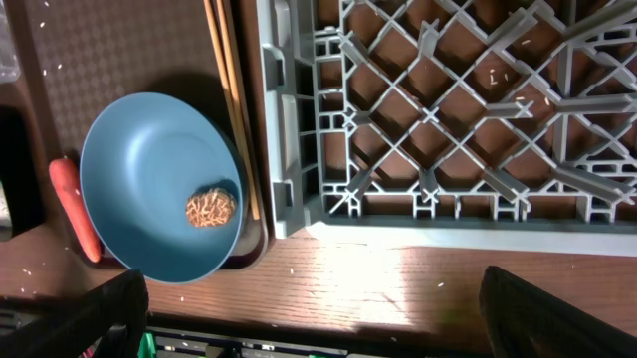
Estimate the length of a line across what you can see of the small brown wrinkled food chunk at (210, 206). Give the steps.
True span ≈ 3.7 cm
Edges: (208, 191), (214, 225)
Span in the image = sqrt((214 - 208)^2 + (225 - 191)^2) = 35 px
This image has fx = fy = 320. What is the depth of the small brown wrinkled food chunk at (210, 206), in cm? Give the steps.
Distance from the camera = focal length * true span / span in the image = 320 * 3.7 / 35 = 33.8 cm
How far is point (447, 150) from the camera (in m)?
0.28
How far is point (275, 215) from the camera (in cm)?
24.2
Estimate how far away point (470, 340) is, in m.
0.32
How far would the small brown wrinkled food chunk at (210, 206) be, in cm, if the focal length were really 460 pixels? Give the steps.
Distance from the camera = focal length * true span / span in the image = 460 * 3.7 / 35 = 48.6 cm
